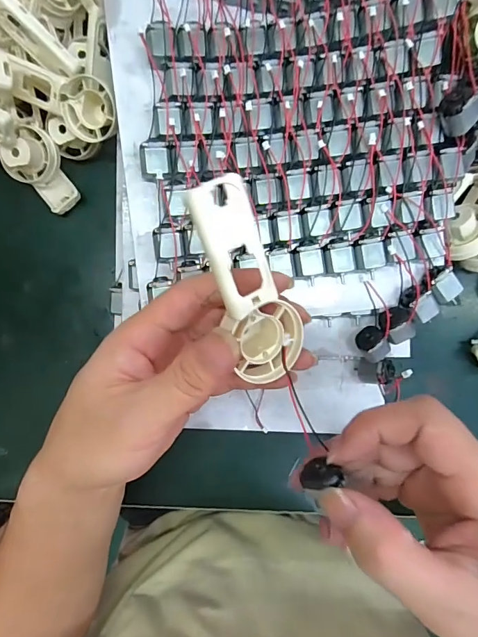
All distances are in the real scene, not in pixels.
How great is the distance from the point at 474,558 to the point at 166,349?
15.0cm

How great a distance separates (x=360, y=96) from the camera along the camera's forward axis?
261 mm

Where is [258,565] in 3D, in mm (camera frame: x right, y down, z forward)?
(15, 199, 321)

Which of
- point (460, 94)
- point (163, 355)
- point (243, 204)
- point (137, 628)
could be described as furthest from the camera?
point (137, 628)

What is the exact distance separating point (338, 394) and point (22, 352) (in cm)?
25.2

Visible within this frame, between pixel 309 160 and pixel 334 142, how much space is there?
2.0 centimetres

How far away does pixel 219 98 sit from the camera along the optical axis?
25.3 centimetres

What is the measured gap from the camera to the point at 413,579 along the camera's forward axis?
0.148 metres

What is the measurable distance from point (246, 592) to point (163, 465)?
113 millimetres

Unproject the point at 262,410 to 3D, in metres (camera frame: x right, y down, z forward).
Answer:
(0.017, 0.071, 0.306)

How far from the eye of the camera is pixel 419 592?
0.147 metres

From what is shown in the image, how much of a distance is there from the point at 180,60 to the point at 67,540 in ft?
0.968

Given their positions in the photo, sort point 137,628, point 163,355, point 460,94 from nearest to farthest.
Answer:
1. point 163,355
2. point 460,94
3. point 137,628

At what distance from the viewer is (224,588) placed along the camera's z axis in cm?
30.1

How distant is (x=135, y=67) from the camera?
0.258m

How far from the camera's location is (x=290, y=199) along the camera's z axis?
25.9cm

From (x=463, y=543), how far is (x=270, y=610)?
0.183 meters

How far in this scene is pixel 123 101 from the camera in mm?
258

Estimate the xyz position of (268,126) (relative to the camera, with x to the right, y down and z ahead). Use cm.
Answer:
(1.9, -12.5, 26.2)

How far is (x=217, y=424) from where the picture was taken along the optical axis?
1.014 ft

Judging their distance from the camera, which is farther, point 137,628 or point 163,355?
point 137,628

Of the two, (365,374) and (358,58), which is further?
(365,374)

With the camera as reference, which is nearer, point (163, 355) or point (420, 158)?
point (163, 355)
